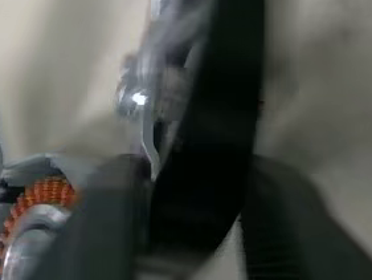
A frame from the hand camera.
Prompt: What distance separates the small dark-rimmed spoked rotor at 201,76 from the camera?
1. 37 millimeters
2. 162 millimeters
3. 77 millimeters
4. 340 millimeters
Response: 3

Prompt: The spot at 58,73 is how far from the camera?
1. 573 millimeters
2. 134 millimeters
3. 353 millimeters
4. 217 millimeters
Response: 4

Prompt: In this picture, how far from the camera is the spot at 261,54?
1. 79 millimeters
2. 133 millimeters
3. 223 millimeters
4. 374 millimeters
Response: 1

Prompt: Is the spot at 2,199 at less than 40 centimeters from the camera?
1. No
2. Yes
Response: 2

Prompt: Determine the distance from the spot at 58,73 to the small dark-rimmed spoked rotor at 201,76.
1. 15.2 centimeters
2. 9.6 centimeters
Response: 1

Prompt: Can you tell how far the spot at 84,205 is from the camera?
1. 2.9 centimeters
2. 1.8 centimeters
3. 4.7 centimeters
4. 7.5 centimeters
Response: 4

